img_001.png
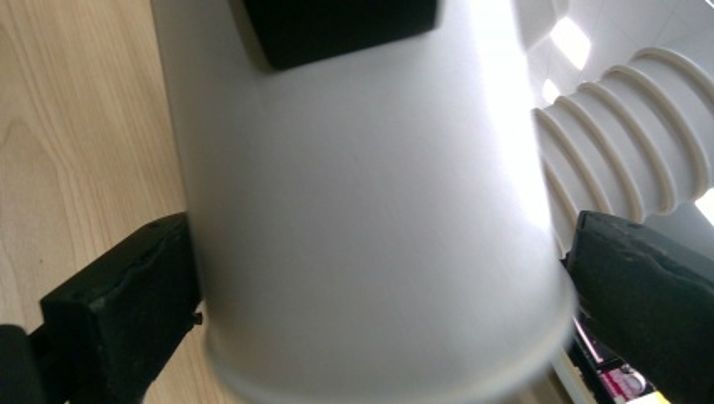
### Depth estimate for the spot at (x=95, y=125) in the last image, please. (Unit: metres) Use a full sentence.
Relative to the camera, the spot at (x=95, y=125) in the last image sits at a depth of 0.191m.

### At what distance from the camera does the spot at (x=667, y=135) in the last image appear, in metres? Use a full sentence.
The distance from the camera to the spot at (x=667, y=135) in the last image is 0.173m.

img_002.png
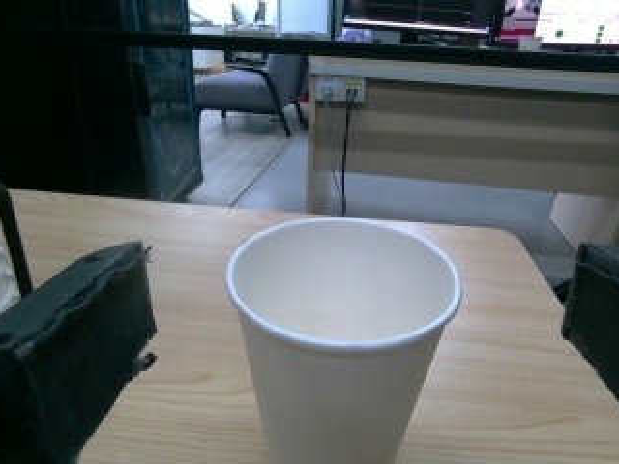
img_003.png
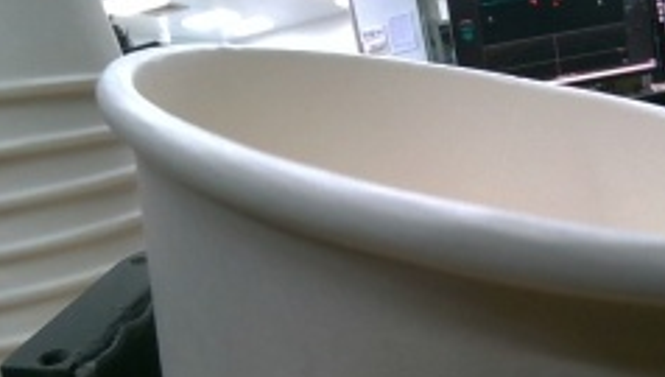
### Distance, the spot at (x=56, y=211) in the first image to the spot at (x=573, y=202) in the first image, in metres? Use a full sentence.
The Euclidean distance from the spot at (x=56, y=211) in the first image to the spot at (x=573, y=202) in the first image measures 0.238m.

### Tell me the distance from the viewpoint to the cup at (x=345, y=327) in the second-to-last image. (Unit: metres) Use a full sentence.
The estimated depth of the cup at (x=345, y=327) in the second-to-last image from the camera is 0.216m.

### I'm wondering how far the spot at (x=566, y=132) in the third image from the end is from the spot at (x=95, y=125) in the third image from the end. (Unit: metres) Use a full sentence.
The Euclidean distance from the spot at (x=95, y=125) in the third image from the end to the spot at (x=566, y=132) in the third image from the end measures 0.248m.

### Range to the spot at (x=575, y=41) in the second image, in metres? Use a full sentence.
Seen from the camera, the spot at (x=575, y=41) in the second image lies at a depth of 1.611m.

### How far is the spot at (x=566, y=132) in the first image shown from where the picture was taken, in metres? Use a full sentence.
The spot at (x=566, y=132) in the first image shown has a depth from the camera of 0.192m.

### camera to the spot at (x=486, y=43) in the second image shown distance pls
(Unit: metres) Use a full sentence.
The camera sees the spot at (x=486, y=43) in the second image shown at a depth of 1.714m.

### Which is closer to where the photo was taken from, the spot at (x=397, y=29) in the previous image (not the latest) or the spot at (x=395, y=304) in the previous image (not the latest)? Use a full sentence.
Looking at the spot at (x=397, y=29) in the previous image (not the latest) and the spot at (x=395, y=304) in the previous image (not the latest), what sits nearer the lens is the spot at (x=395, y=304) in the previous image (not the latest).

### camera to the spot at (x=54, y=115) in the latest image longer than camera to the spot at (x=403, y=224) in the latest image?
Yes

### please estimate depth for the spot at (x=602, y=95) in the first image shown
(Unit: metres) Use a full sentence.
As far as I can tell, the spot at (x=602, y=95) in the first image shown is 0.192m from the camera.

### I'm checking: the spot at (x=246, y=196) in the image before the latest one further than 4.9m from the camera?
No

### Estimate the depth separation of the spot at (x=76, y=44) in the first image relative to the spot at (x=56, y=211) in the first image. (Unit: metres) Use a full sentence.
The spot at (x=76, y=44) in the first image is more remote from the camera than the spot at (x=56, y=211) in the first image by 0.061m.

